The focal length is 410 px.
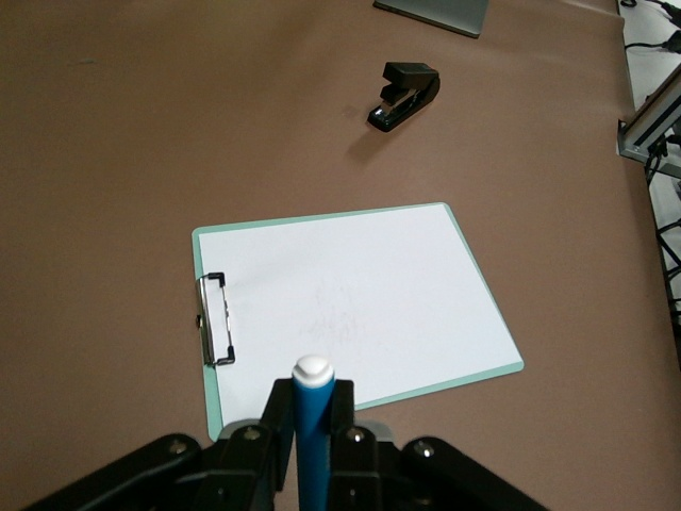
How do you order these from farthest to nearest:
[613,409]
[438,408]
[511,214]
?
[511,214] → [613,409] → [438,408]

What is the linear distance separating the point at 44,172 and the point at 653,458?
69.5 cm

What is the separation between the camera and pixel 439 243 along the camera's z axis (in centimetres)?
48.9

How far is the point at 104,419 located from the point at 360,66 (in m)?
0.598

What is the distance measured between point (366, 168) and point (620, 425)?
397mm

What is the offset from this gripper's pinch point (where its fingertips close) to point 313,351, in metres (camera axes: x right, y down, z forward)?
(-0.017, 0.030, 0.226)

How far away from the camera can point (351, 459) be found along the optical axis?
0.107 metres

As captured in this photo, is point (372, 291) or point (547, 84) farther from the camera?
point (547, 84)

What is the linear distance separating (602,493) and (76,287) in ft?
1.705

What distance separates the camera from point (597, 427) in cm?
39.7

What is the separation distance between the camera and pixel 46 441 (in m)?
0.317

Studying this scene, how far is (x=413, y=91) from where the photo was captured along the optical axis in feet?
1.918

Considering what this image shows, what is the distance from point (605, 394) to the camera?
418mm

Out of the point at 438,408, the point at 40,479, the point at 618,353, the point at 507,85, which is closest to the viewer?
the point at 40,479

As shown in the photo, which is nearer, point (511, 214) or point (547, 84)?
point (511, 214)

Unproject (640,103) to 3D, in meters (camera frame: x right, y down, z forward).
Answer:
(0.552, -0.285, 0.758)

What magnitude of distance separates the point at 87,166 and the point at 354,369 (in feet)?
1.243

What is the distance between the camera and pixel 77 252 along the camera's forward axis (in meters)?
0.408

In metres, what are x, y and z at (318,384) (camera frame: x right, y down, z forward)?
(-0.008, 0.044, 0.141)

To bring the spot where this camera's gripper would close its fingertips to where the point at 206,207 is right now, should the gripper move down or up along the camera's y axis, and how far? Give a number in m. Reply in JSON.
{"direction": "up", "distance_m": 0.116}

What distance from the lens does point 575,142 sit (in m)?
0.651

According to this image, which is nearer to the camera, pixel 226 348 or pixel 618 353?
pixel 226 348

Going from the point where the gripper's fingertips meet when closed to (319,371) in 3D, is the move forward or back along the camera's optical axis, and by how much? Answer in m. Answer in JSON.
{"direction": "back", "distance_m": 0.021}

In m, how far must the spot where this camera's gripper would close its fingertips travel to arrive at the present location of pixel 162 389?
0.243

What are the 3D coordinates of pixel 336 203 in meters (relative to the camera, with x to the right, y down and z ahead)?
(-0.008, -0.064, 0.498)

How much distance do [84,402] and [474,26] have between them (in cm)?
85.7

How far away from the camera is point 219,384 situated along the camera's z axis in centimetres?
35.8
